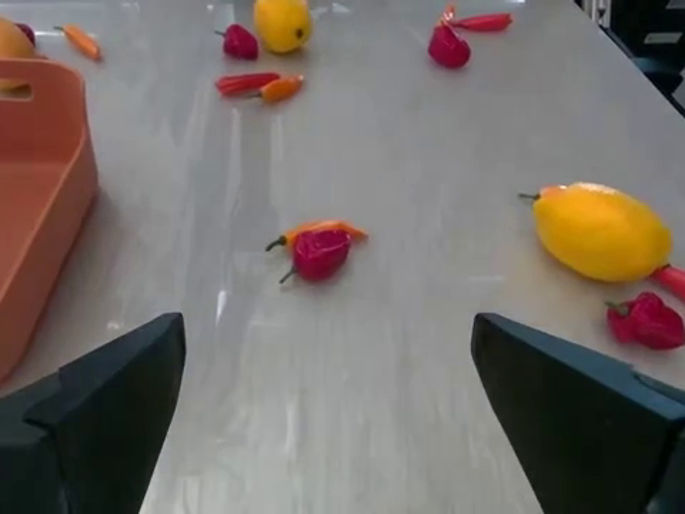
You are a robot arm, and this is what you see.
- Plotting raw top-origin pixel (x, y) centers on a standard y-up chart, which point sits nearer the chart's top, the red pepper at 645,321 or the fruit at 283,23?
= the red pepper
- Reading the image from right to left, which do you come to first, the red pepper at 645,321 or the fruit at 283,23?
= the red pepper
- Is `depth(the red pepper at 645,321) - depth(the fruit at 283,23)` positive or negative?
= negative
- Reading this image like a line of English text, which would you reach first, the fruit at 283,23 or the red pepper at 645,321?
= the fruit
